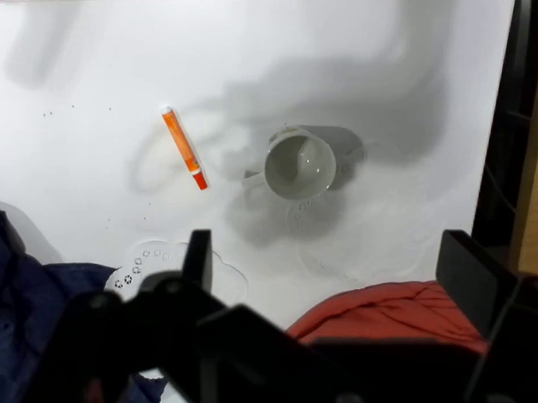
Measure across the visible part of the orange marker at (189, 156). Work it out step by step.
Actual size ~ 12.9 cm
Endpoints: (166, 110), (205, 189)
Apparent size = sqrt((205 - 166)**2 + (189 - 110)**2) = 88 px
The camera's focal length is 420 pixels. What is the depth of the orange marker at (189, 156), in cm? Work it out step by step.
Distance from the camera = focal length * actual size / apparent size = 420 * 12.9 / 88 = 61.6 cm
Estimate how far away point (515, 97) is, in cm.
63.6
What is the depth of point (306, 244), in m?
0.697
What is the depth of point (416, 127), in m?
0.631
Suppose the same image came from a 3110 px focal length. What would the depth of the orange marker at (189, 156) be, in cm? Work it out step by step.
Distance from the camera = focal length * actual size / apparent size = 3110 * 12.9 / 88 = 455.9 cm
